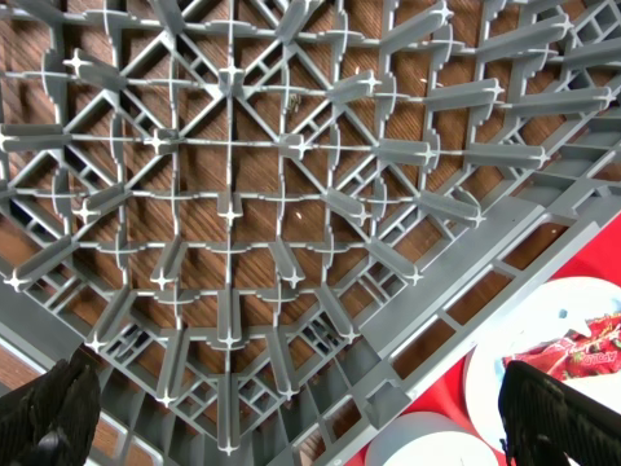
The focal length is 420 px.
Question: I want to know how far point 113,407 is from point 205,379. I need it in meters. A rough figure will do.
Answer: Around 0.07 meters.

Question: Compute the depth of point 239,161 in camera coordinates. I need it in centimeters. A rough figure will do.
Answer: Close to 31 centimeters.

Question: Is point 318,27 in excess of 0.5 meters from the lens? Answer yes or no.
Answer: no

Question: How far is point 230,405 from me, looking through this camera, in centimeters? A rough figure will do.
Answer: The depth is 31 centimeters.

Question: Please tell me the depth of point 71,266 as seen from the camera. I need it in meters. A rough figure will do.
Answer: It's 0.29 meters away.

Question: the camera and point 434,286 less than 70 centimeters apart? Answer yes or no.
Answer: yes

